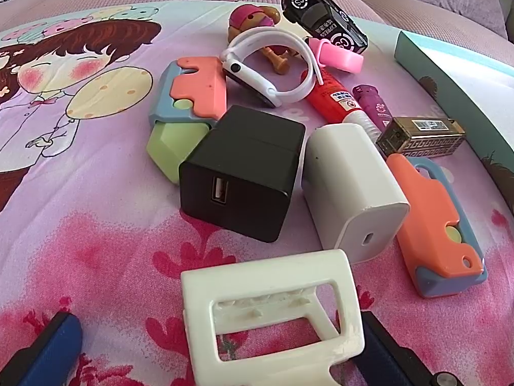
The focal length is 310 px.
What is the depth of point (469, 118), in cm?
15.7
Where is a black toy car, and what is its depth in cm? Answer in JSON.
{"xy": [324, 16], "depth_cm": 17.0}
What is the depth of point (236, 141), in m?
0.12
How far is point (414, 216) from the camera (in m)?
0.11
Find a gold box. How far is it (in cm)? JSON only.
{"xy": [421, 135], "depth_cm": 12.7}
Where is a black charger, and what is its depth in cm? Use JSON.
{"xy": [243, 173], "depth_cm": 10.8}
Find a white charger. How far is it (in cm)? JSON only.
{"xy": [355, 186], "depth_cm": 9.5}
